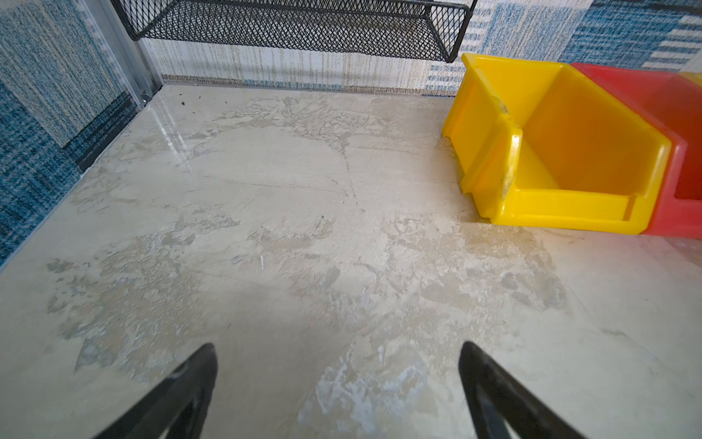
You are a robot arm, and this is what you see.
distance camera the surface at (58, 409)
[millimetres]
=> 133
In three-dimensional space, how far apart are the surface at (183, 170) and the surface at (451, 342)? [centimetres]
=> 27.5
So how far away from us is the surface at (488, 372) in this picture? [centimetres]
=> 8.1
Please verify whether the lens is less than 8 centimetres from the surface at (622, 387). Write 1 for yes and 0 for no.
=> 0
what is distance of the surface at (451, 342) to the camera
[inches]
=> 6.5
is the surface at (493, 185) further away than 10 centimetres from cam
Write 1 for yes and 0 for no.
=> 1
